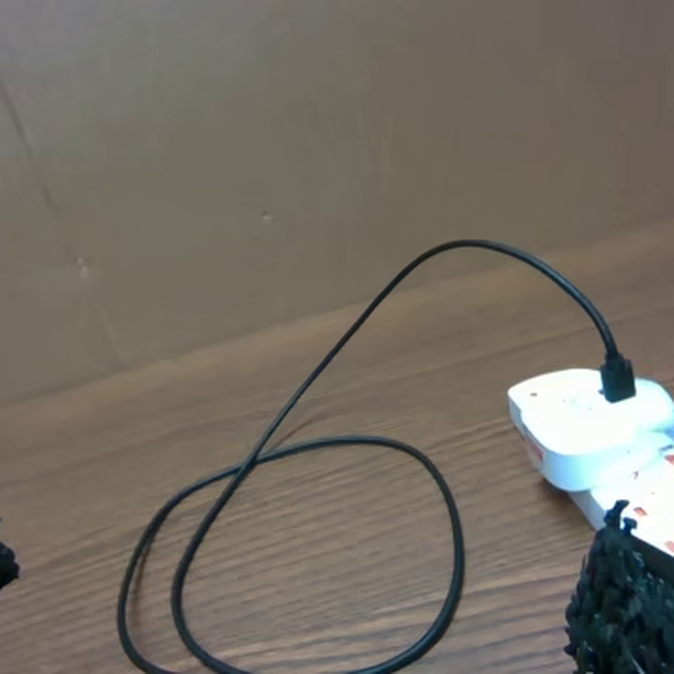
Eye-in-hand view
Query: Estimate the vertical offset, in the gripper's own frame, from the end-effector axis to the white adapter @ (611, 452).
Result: down 98 mm
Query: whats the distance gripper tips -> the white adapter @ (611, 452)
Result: 244 mm
